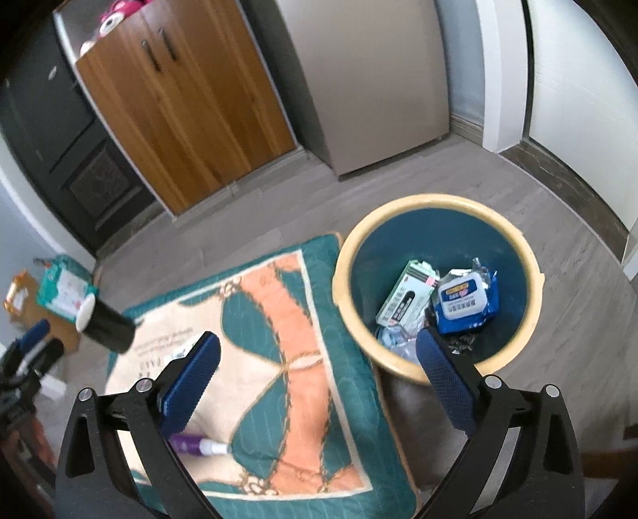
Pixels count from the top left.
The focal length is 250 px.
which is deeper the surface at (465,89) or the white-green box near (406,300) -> the surface at (465,89)
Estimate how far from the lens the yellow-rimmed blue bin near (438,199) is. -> around 317 mm
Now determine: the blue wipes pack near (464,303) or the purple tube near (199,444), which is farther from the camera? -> the blue wipes pack
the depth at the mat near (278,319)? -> around 308 mm
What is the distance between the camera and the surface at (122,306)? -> around 821 mm
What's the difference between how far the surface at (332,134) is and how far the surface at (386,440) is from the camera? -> around 490 mm
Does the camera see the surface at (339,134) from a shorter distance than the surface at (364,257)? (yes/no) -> no
